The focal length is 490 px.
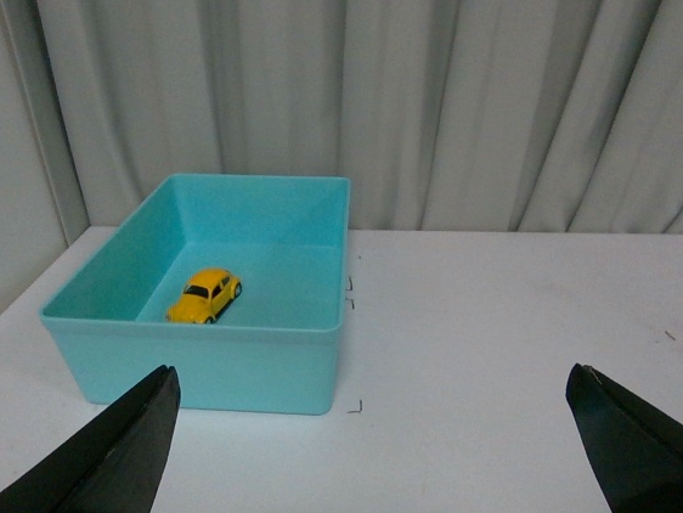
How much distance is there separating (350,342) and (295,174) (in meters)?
0.253

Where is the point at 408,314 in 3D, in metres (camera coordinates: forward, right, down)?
(0.550, 0.076, 0.065)

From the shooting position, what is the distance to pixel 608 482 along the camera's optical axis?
3.54 inches

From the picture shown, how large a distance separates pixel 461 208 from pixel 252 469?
0.444m

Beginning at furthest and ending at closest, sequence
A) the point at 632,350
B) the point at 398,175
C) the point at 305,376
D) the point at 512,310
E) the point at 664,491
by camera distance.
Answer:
the point at 398,175 → the point at 512,310 → the point at 632,350 → the point at 305,376 → the point at 664,491

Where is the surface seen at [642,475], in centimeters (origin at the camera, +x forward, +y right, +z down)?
(8.2, 5.0, 3.7)

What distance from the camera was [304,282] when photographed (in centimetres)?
58.1

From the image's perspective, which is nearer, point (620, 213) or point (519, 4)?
point (519, 4)

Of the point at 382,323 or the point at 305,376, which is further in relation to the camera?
the point at 382,323

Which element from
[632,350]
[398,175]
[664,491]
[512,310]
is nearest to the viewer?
[664,491]

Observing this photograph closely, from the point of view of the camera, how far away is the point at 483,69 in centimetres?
57.1

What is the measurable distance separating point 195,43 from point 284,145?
0.157 metres

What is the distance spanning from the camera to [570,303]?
58.7 cm

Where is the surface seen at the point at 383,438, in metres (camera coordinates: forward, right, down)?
(0.395, 0.034, 0.149)

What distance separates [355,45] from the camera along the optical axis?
55.2 centimetres

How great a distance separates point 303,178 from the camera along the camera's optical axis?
601 mm

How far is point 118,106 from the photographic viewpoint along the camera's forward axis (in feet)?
1.949

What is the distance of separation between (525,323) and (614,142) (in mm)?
268

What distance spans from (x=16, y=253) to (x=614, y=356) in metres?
0.669

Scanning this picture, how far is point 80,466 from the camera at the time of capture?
0.224ft

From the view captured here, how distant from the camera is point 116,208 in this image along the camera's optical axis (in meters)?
0.655

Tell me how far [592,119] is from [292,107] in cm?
36.9

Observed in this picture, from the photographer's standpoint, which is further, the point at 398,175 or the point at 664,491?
the point at 398,175
